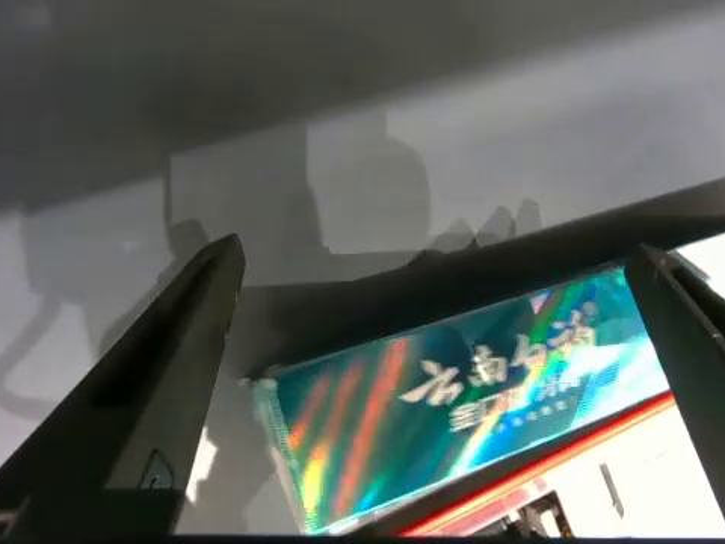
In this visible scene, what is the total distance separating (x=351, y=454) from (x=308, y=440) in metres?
0.011

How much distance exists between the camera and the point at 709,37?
0.196m

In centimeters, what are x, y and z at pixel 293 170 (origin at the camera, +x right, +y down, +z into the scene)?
(-2.3, -3.5, 17.2)

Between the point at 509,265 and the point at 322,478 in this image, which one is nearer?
the point at 322,478

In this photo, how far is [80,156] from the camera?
0.162 metres

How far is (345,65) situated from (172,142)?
64mm

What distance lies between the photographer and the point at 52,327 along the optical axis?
0.156 meters

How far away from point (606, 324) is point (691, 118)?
119 mm

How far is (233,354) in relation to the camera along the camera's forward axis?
16.6 centimetres

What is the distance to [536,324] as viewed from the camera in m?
0.129

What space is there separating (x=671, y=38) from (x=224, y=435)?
0.752 ft

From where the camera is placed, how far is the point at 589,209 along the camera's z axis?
0.189m

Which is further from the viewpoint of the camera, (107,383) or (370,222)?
(370,222)

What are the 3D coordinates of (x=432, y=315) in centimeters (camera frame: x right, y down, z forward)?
(2.6, 1.6, 17.9)

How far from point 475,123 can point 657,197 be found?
0.083 m

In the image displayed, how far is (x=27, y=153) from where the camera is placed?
160 millimetres

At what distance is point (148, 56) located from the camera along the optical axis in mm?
168

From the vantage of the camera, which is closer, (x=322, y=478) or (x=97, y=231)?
(x=322, y=478)

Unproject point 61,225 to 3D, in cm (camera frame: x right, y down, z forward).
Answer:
(-9.2, -1.4, 16.0)

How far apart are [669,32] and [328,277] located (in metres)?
0.172

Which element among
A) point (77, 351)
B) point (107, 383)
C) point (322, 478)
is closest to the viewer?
point (107, 383)

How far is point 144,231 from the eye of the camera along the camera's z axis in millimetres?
163

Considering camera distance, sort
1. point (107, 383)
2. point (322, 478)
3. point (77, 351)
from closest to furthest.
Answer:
1. point (107, 383)
2. point (322, 478)
3. point (77, 351)
